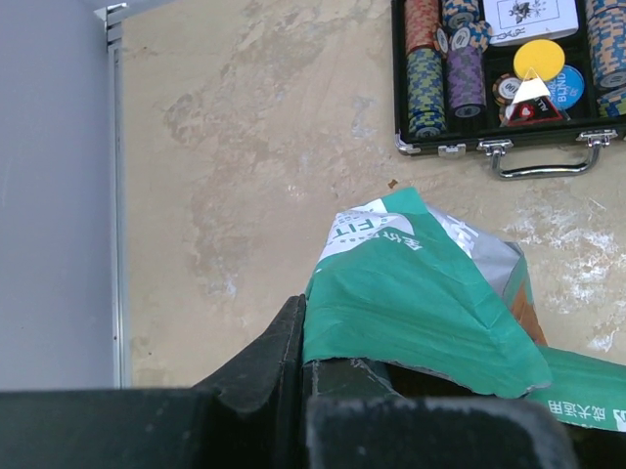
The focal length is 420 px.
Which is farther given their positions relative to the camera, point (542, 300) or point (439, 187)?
point (439, 187)

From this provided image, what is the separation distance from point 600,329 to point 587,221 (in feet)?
0.358

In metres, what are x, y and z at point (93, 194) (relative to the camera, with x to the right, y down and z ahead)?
(-0.319, -0.058, 0.623)

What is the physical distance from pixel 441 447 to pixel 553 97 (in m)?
0.498

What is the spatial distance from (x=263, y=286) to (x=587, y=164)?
1.244 ft

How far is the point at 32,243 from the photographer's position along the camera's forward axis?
1.710ft

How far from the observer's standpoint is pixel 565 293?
1.348ft

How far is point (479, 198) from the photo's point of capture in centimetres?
45.4

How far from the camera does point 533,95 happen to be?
43.5cm

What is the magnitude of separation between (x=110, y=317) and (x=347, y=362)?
611mm

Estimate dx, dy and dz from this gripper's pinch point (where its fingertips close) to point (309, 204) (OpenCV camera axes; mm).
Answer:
(-2, -62, 366)

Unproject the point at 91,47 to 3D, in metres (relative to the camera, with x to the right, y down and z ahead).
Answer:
(-0.351, -0.298, 0.680)

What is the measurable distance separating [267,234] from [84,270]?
0.270 metres

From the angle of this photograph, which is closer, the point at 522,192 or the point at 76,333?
the point at 522,192

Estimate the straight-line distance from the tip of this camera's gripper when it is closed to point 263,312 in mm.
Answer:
370

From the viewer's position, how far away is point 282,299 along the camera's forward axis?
0.502 m

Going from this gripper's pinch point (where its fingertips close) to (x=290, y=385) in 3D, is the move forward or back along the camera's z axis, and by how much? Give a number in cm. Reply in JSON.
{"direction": "back", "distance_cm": 7.0}

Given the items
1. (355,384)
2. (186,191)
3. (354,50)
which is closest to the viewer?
(355,384)

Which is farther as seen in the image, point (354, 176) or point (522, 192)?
point (354, 176)

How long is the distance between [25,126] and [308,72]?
364mm

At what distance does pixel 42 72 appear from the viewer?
1.905ft

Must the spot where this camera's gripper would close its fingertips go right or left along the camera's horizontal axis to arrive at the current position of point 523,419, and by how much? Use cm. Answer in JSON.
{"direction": "right", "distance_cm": 1.8}

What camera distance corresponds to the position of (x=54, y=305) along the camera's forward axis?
0.533 m

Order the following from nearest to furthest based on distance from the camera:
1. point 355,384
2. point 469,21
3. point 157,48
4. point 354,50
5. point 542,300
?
point 355,384
point 542,300
point 469,21
point 354,50
point 157,48

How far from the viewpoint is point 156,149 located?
602 mm

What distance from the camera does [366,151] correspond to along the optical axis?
50.4 centimetres

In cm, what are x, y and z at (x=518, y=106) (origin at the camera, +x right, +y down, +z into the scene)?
(22.0, -13.6, 43.9)
